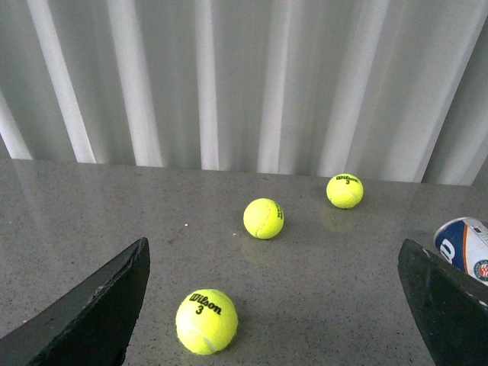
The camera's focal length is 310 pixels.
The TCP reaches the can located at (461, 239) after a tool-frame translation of 12 in to the right, 8 in down and 10 in forward.
